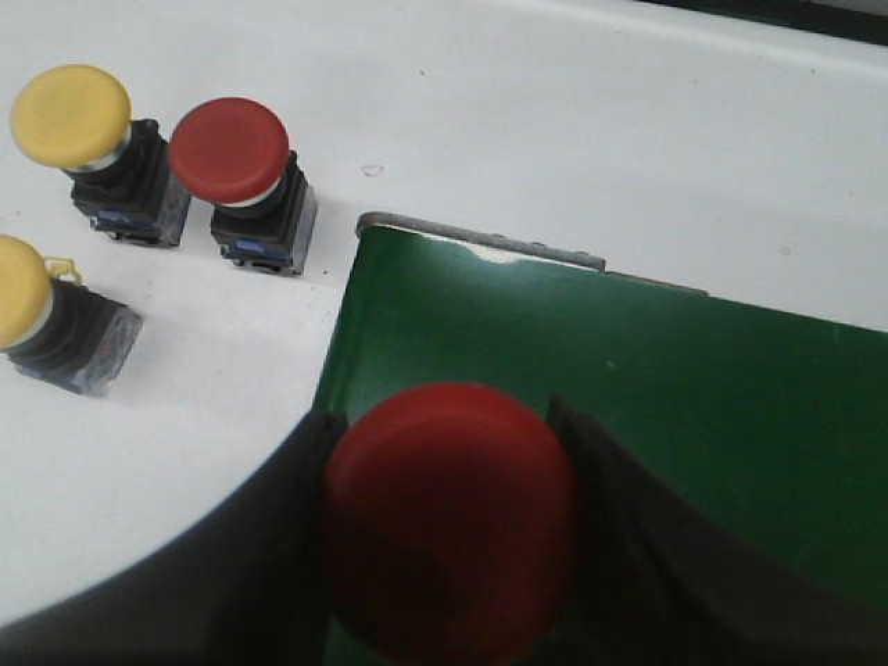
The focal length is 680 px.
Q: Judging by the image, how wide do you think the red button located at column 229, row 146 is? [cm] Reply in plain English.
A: The breadth of the red button located at column 229, row 146 is about 3.8cm.
